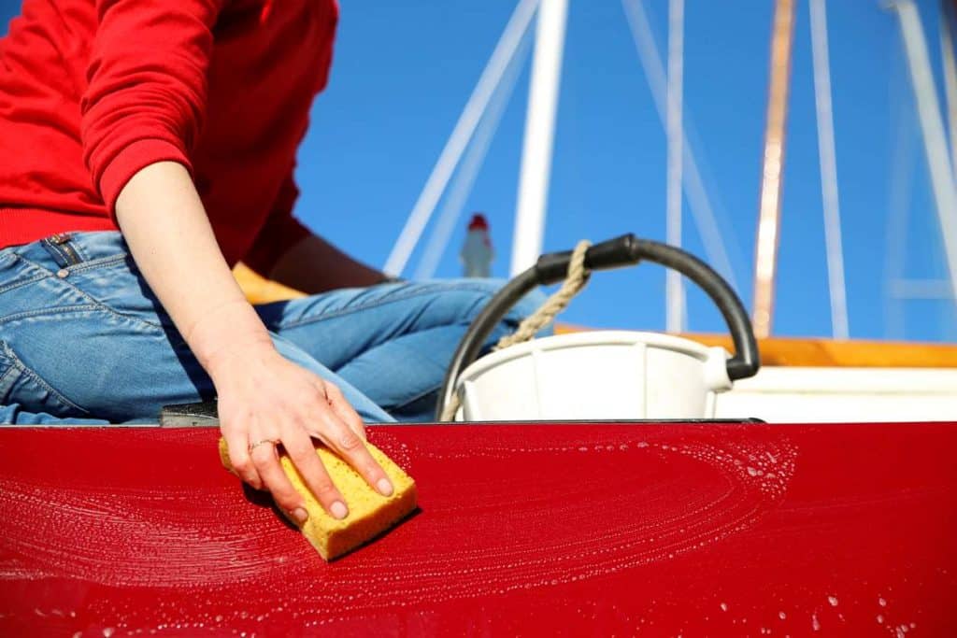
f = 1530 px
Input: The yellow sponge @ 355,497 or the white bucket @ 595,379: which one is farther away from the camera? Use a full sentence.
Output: Of the yellow sponge @ 355,497 and the white bucket @ 595,379, the one farther from the camera is the white bucket.
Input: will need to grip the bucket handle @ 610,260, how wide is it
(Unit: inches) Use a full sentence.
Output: The real-world width of the bucket handle @ 610,260 is close to 10.6 in.
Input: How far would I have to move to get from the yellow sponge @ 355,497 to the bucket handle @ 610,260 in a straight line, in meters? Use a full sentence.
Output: The distance separating the yellow sponge @ 355,497 and the bucket handle @ 610,260 is roughly 0.550 m.
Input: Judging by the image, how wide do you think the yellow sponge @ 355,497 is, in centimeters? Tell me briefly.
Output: The yellow sponge @ 355,497 is roughly 9.0 cm across.
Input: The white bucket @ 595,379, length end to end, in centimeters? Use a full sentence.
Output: In the real world, the longest dimension of the white bucket @ 595,379 is about 26.7 cm.
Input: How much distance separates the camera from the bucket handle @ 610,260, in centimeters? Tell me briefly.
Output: The depth of the bucket handle @ 610,260 is 163.1 cm.
